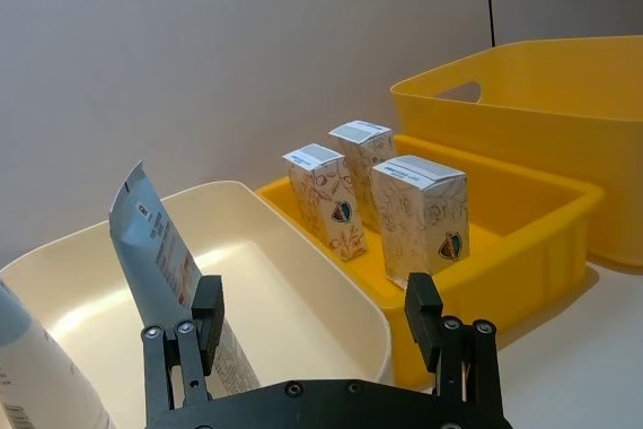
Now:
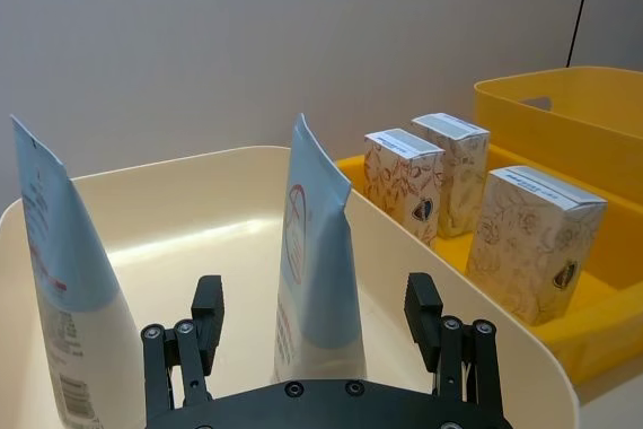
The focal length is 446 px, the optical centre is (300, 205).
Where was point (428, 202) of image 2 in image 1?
[344, 204]
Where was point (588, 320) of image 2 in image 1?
[440, 282]
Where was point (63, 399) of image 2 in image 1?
[13, 425]
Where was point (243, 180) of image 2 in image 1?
[195, 217]
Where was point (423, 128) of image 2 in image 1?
[336, 138]
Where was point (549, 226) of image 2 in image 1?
[417, 206]
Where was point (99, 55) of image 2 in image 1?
[44, 139]
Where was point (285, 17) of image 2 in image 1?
[199, 70]
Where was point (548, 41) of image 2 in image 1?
[465, 29]
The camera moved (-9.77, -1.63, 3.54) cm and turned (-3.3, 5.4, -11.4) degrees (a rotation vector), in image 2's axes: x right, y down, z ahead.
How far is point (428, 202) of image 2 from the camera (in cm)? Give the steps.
Match in image 1: (344, 204)
Lens distortion: small
Without the rotation = (344, 204) rotated by (3.3, -5.4, 11.4) degrees = (304, 183)
Shift in x = 304 - 428 = -124 px
Pixels from centre = 304 - 300 = 4 px
Depth = (focal length × move right - pixels from centre × move ahead) / shift = (446 × (-9.77) - 4 × 3.54) / (-124) = (-4357.42 - 14.16) / (-124) = -4371.58 / (-124) = 35.3 cm
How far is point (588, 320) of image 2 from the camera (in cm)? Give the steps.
Match in image 1: (440, 282)
Lens distortion: small
Without the rotation = (440, 282) rotated by (3.3, -5.4, 11.4) degrees = (379, 276)
Shift in x = 379 - 588 = -209 px
Pixels from centre = 379 - 300 = 79 px
Depth = (focal length × move right - pixels from centre × move ahead) / shift = (446 × (-9.77) - 79 × 3.54) / (-209) = (-4357.42 - 279.66) / (-209) = -4637.08 / (-209) = 22.2 cm
